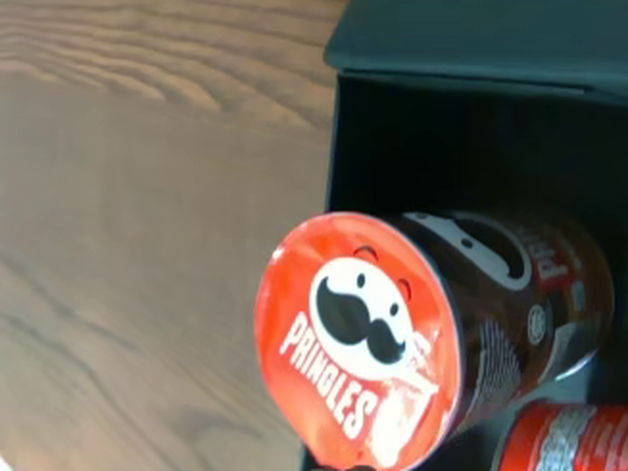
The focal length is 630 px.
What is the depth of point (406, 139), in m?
0.22
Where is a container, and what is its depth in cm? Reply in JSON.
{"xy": [429, 310], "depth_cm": 14.8}
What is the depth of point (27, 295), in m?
0.61
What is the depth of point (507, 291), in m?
0.17
